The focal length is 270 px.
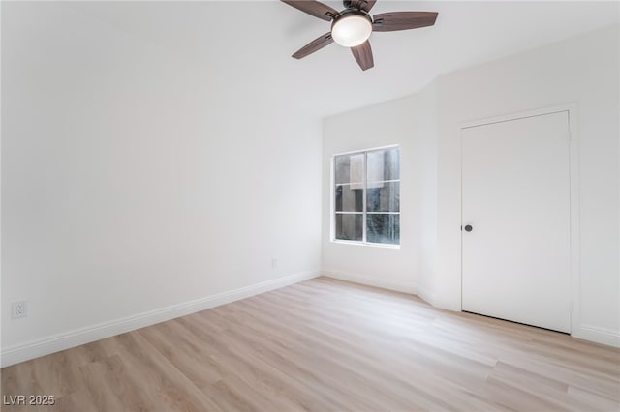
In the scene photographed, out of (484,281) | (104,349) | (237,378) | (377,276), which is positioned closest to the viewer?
(237,378)

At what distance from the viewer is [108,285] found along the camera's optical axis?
2.41 meters

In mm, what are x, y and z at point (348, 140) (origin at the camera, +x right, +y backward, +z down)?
(624, -4395, -1066)

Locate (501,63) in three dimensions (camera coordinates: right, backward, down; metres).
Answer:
(1.98, -2.79, -1.48)

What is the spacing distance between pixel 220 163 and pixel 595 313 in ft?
13.0

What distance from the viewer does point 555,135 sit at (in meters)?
2.56

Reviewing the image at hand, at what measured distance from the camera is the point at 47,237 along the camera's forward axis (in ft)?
6.95

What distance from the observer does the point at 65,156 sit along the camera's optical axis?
2195mm

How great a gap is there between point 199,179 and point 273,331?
1815mm

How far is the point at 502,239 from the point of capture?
2.82 meters

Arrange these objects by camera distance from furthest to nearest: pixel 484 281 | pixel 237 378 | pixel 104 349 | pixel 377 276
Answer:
pixel 377 276, pixel 484 281, pixel 104 349, pixel 237 378

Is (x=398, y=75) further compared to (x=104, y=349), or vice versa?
(x=398, y=75)

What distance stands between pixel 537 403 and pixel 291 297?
2.49 meters

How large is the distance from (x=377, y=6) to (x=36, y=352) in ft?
12.4

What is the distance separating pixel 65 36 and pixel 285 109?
8.09 feet

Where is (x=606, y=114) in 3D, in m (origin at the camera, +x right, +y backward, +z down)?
(2.57, -2.34, -0.79)

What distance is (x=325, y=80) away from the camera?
333 centimetres

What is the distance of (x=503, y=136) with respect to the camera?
281 centimetres

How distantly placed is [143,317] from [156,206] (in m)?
1.09

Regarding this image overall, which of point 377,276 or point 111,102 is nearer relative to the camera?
point 111,102

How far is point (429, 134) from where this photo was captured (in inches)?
134

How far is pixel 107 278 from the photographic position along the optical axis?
2.41 metres

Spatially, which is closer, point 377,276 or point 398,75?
point 398,75
